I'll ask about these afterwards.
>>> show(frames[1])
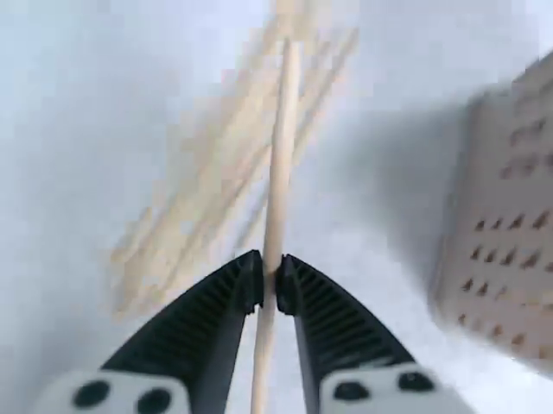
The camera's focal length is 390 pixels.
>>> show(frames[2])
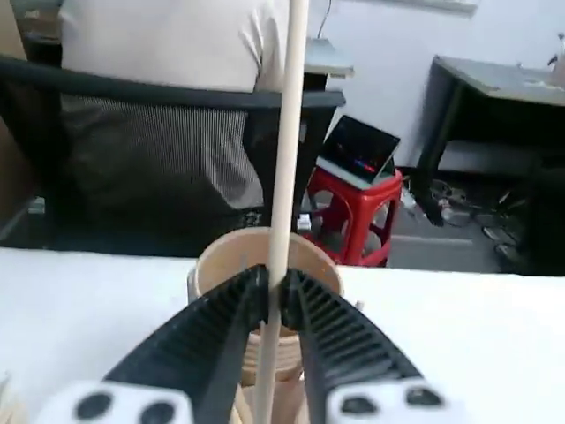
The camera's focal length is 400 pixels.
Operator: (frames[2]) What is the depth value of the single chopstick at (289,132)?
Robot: Around 0.129m.
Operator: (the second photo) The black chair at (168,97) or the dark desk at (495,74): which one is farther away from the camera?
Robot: The dark desk lies farther out.
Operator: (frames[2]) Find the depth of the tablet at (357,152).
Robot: Estimated at 1.348m.
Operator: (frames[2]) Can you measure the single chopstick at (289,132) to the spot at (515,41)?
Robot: That's roughly 2.230m.
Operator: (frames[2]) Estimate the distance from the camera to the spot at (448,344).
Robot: Somewhere near 0.404m.
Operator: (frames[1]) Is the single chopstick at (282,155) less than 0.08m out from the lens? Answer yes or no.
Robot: No
